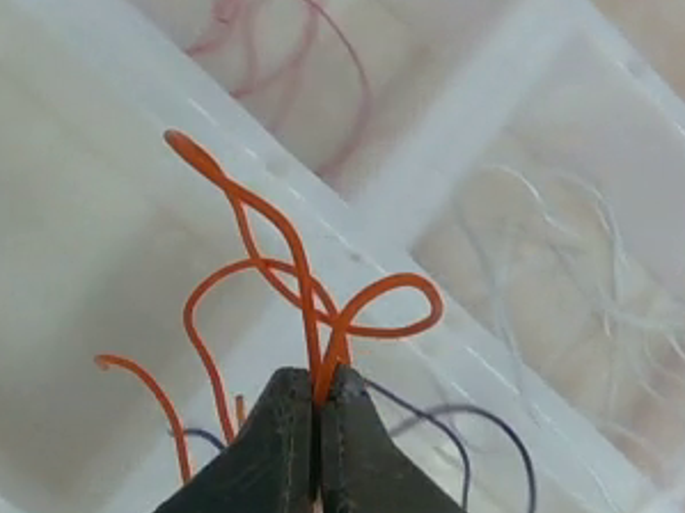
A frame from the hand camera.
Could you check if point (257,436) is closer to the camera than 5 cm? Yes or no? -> No
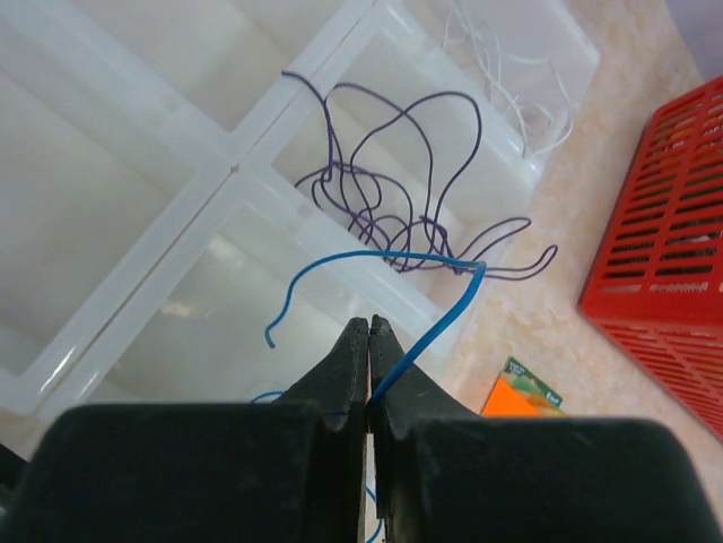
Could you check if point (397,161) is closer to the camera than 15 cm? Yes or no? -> No
